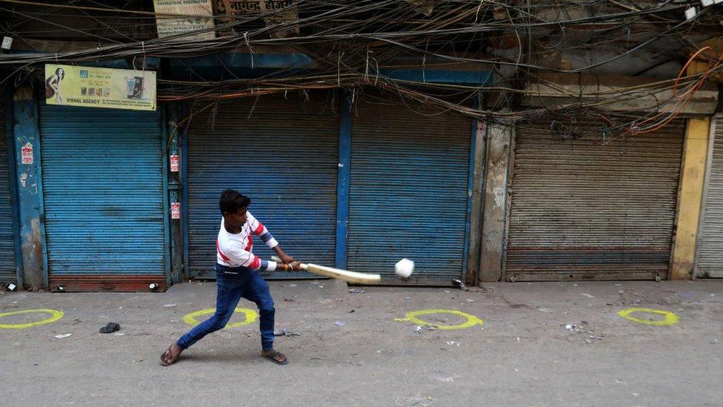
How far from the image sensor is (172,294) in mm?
6453

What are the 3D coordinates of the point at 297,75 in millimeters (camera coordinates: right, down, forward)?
(-836, -1673, 6312)

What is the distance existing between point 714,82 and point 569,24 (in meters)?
2.50

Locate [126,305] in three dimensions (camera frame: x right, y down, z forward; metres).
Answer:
(-2.97, 1.29, 6.11)

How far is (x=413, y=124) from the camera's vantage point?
268 inches

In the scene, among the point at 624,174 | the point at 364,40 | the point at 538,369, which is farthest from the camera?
the point at 624,174

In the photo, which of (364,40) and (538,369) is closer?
(538,369)

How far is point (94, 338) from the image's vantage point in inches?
196

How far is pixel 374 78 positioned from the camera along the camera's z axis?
6129 millimetres

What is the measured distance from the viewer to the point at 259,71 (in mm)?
6367

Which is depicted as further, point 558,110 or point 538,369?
point 558,110

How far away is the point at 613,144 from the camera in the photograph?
7129 millimetres

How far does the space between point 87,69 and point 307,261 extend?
3.74m

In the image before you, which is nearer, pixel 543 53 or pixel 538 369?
pixel 538 369

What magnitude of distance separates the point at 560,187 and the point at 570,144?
0.63 metres

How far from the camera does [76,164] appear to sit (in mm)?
6461

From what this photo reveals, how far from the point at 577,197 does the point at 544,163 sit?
740 millimetres

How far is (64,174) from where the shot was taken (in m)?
6.47

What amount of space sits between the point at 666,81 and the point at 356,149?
4.22 metres

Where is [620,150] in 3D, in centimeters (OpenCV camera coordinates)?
(383, -79, 715)

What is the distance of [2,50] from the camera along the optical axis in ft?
19.9

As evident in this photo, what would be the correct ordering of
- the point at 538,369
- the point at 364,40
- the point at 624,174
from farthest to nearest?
1. the point at 624,174
2. the point at 364,40
3. the point at 538,369

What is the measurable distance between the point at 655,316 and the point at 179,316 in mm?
5719
